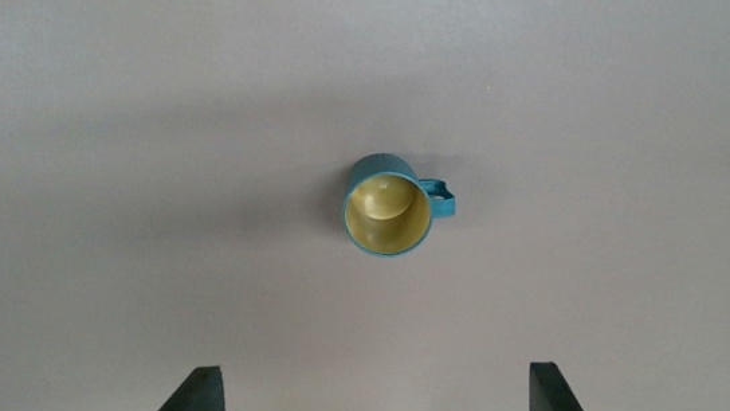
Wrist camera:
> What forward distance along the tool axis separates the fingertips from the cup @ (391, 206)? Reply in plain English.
Along the gripper's pointing direction, the cup @ (391, 206) lies ahead of the fingertips by 16 inches.
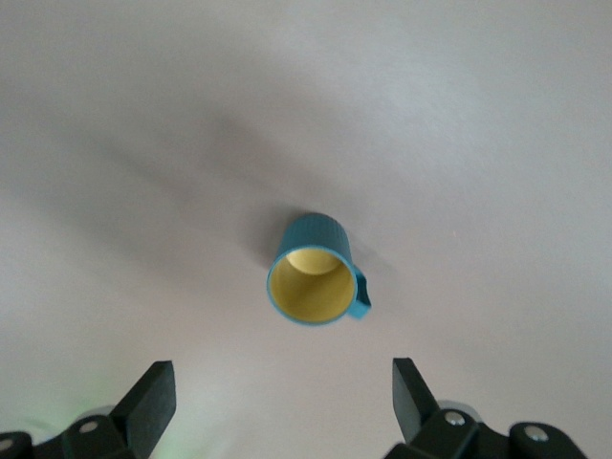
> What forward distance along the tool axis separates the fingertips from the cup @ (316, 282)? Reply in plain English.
Along the gripper's pointing direction, the cup @ (316, 282) lies ahead of the fingertips by 9 inches.
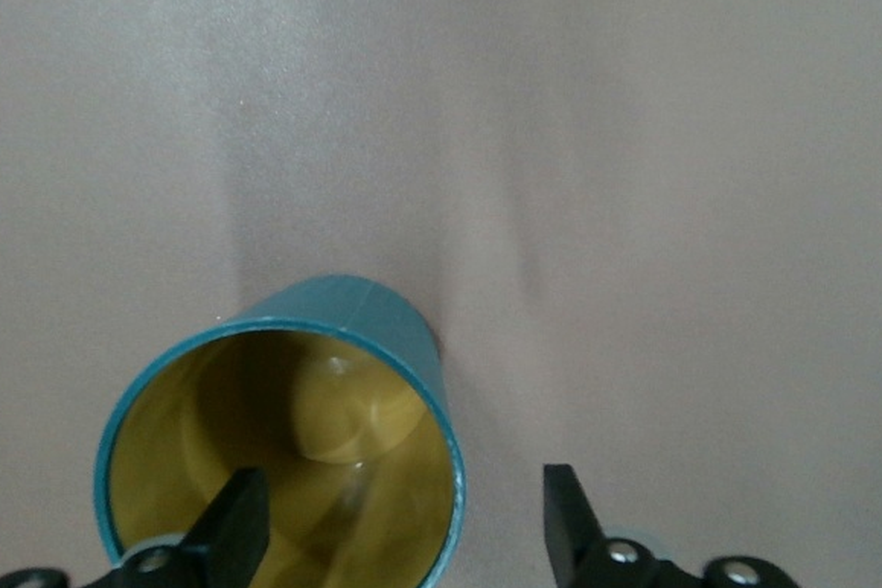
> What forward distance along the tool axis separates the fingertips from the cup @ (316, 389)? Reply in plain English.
Along the gripper's pointing direction, the cup @ (316, 389) lies ahead of the fingertips by 2 inches.
